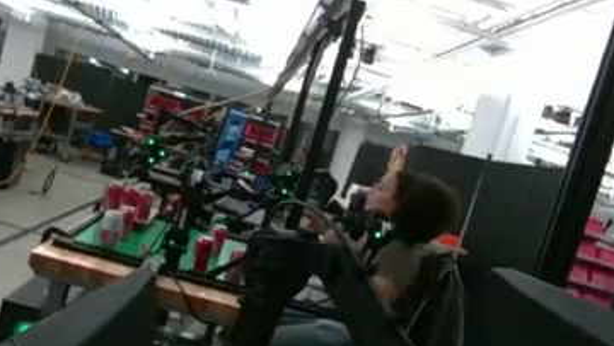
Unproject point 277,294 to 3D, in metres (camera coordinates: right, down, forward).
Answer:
(-0.036, 0.143, 0.647)

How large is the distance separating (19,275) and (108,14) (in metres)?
3.048

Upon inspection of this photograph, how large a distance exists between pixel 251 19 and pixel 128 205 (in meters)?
3.811

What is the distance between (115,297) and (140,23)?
5925 mm

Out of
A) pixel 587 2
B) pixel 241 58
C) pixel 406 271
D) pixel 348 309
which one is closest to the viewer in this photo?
pixel 348 309

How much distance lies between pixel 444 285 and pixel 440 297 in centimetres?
4.7

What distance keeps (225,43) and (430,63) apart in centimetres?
206.6

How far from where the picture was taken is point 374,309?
1.801 ft

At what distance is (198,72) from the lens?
572.7cm

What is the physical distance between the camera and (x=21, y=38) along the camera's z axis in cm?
552.5

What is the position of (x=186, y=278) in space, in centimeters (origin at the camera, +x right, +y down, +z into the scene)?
(-40.0, 35.0, 179.7)

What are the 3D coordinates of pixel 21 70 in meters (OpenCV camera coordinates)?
(-2.938, -1.052, 5.551)

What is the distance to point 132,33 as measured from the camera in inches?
219.41

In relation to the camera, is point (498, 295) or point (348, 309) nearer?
point (498, 295)

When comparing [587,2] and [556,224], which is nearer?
[556,224]

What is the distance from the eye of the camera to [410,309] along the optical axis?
2.004 metres

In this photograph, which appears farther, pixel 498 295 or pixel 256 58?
pixel 256 58

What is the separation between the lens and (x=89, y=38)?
5622 millimetres

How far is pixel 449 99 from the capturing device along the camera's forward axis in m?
5.638

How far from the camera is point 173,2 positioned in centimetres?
554.2

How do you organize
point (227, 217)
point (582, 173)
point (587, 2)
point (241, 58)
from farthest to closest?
point (241, 58) → point (587, 2) → point (227, 217) → point (582, 173)

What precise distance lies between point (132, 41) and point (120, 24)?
207 millimetres

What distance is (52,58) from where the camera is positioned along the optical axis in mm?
5640
